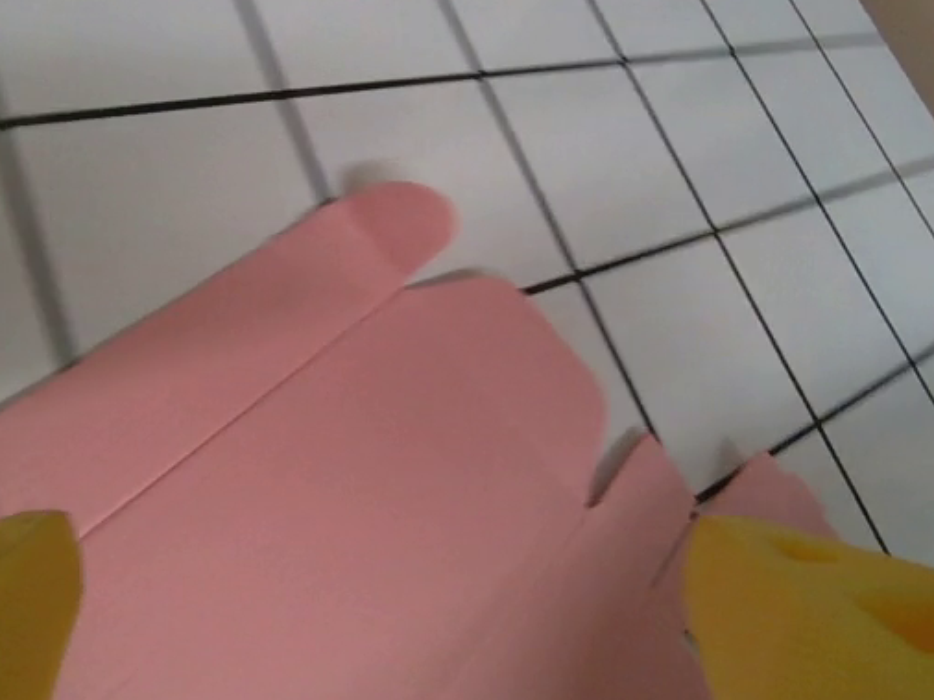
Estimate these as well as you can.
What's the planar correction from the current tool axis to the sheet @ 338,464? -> 1.2 cm left, 8.1 cm down
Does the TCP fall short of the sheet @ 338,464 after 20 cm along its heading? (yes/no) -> No
